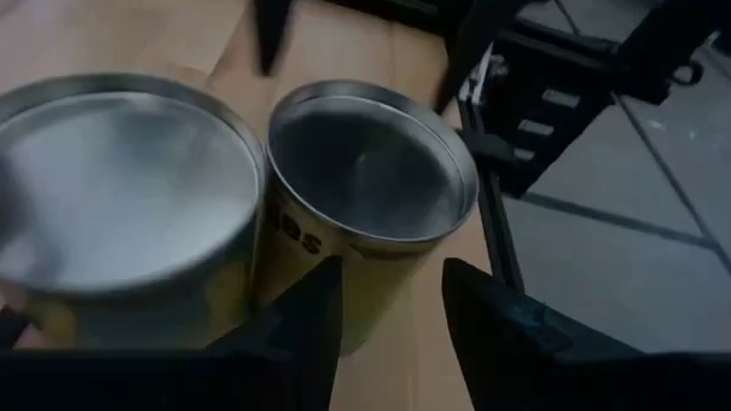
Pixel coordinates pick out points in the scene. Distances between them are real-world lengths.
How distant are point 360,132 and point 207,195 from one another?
2.19 inches

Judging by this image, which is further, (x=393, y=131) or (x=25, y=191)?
(x=393, y=131)

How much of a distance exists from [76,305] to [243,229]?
0.126ft

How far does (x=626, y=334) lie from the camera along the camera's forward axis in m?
1.293

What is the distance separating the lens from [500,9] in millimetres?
145

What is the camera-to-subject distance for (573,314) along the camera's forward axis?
50.51 inches

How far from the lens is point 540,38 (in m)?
0.443

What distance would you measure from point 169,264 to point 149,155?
0.033 m

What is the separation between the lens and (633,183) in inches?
74.88

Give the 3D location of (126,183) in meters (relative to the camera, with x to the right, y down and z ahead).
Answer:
(-0.059, -0.005, 0.095)

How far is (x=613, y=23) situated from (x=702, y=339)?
2.663 meters

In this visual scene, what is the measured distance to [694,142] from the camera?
2.415 meters

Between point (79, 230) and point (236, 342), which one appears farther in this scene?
point (79, 230)

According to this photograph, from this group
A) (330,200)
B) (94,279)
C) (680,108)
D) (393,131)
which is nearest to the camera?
(94,279)

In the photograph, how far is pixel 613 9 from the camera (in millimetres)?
3361

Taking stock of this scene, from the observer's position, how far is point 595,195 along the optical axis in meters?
1.747

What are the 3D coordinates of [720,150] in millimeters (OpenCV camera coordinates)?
(2235, -346, 2452)

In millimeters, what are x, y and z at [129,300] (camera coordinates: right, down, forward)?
(-52, 21, 86)

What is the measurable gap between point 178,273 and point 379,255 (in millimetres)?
54

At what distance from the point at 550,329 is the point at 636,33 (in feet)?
1.732

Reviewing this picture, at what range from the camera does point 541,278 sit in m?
1.345

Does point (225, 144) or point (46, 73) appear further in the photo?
point (46, 73)

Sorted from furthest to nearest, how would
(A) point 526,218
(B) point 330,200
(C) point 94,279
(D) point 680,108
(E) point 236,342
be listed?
(D) point 680,108 → (A) point 526,218 → (B) point 330,200 → (C) point 94,279 → (E) point 236,342
